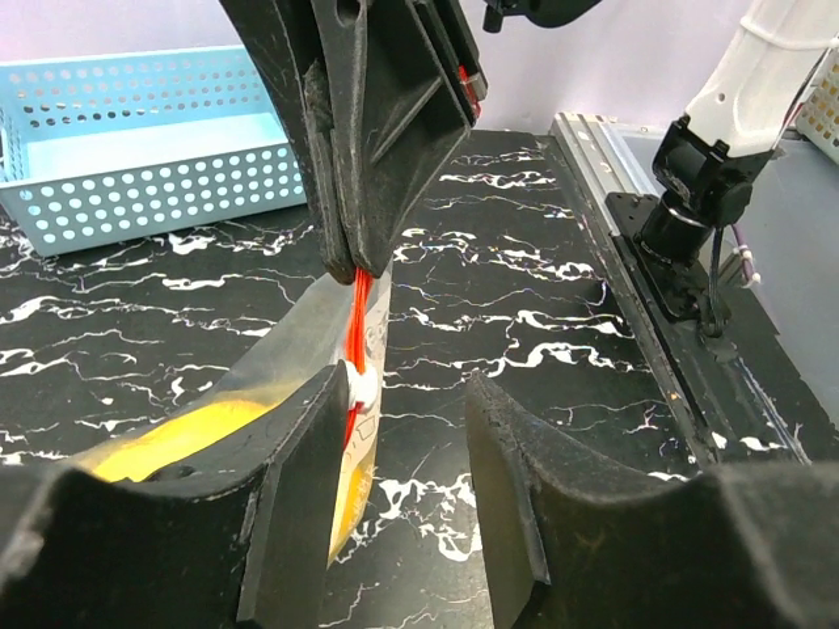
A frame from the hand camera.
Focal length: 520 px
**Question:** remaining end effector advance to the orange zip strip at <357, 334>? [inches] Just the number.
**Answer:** 0.8

